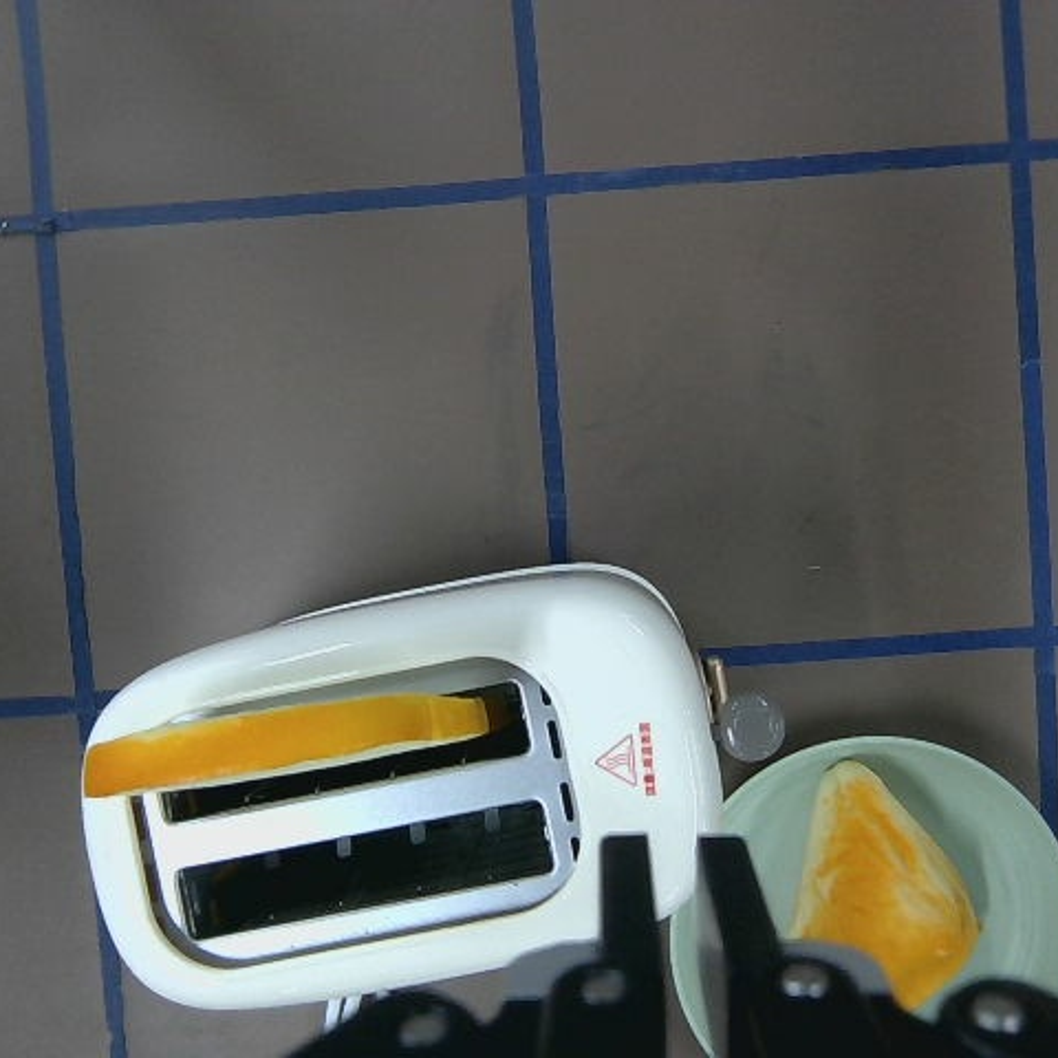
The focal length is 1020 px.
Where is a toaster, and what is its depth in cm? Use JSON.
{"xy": [329, 880], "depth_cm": 38.4}
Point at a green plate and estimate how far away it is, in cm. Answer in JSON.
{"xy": [975, 814], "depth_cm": 50.8}
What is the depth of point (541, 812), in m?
0.367
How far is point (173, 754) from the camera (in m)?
0.288
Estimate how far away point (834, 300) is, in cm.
50.4
